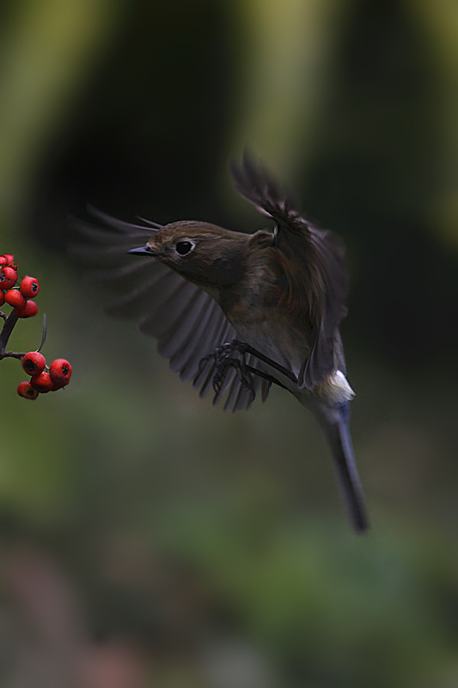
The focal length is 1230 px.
Estimate the camera's range to the bird at pixel 240,308. Use a full sentence. The image puts the bird at pixel 240,308 at a depth of 42.5 cm.
Is pixel 265,259 less than 27 cm from the camera? (yes/no) no
What's the distance from my viewpoint to pixel 330,402? Use a full sentence. In this image, the depth of pixel 330,402 is roughly 46.2 cm.
So how far away from us is pixel 184,293 in this picture? Tell me briefly. The image puts pixel 184,293 at a depth of 47.8 cm.
Find the depth of pixel 297,292. Tell me briefly. By my estimate, pixel 297,292 is 42.9 cm from the camera.
distance from the bird at pixel 240,308 to pixel 265,259? Use a full sentence. distance from the bird at pixel 240,308 to pixel 265,259 is roughly 1.9 cm
